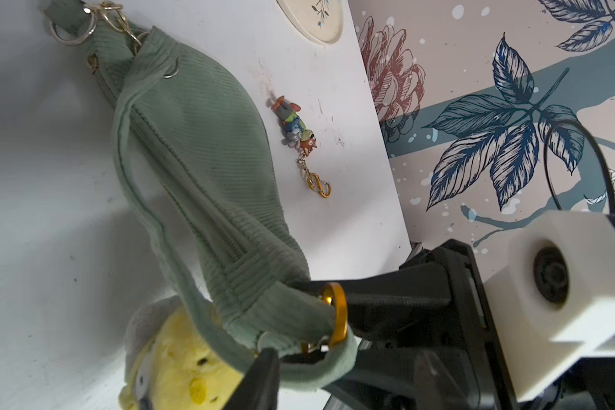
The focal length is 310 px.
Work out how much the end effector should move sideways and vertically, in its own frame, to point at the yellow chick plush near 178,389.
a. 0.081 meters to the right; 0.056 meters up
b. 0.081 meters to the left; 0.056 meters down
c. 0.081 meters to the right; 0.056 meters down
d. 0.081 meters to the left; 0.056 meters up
b.
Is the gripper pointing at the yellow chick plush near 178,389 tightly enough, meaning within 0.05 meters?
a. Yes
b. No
b.
